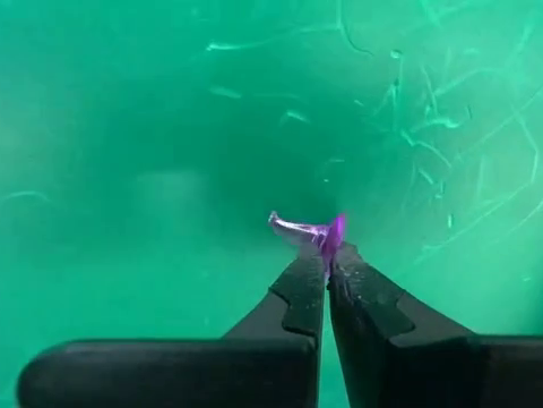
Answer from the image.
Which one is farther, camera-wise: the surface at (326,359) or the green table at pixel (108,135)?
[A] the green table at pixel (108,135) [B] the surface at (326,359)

B

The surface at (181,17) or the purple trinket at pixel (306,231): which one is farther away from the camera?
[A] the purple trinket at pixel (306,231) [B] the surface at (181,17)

A

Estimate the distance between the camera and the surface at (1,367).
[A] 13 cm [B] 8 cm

A

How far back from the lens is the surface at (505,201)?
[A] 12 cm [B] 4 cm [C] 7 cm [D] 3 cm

A

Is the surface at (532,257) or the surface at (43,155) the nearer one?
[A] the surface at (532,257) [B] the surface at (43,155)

B

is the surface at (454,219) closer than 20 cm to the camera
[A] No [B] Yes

B

